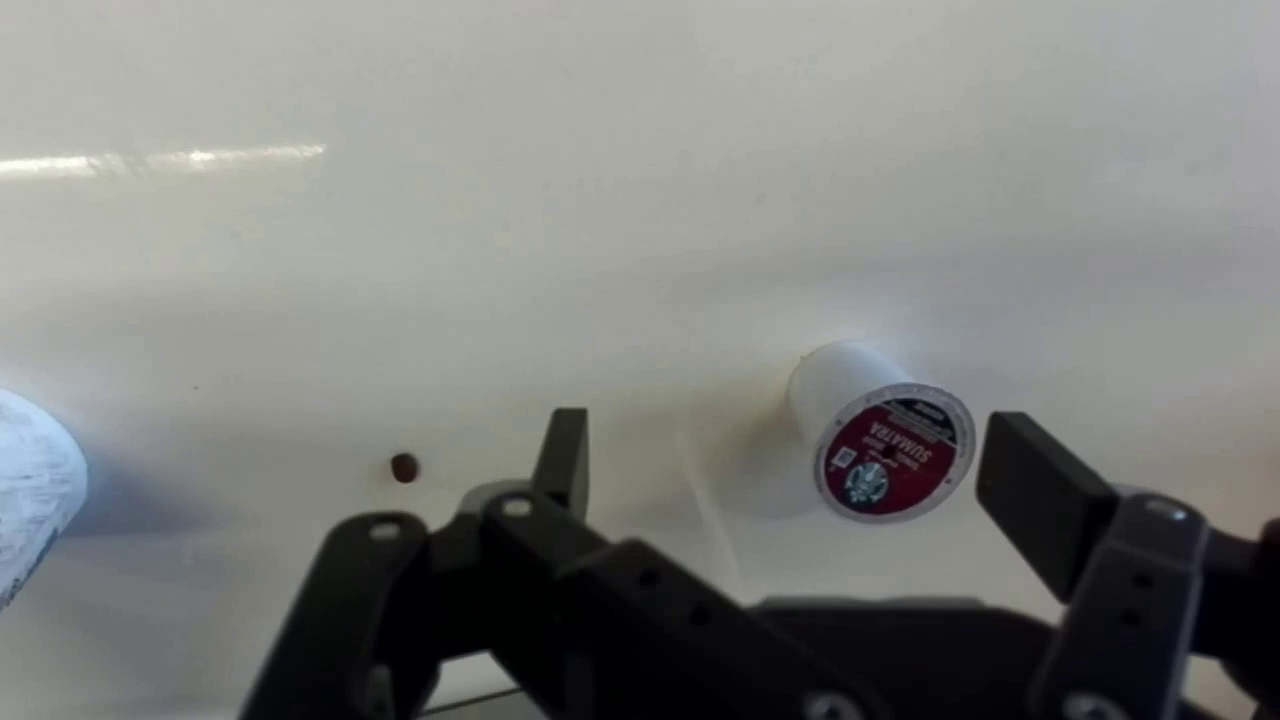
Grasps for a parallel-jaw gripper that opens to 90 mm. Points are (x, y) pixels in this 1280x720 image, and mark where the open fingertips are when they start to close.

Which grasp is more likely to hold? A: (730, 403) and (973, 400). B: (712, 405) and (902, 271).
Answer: A

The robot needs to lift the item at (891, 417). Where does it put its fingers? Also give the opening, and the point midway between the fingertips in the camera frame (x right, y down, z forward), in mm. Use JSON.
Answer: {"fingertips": [[767, 468], [948, 342]], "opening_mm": 71, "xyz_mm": [69, 14, 241]}

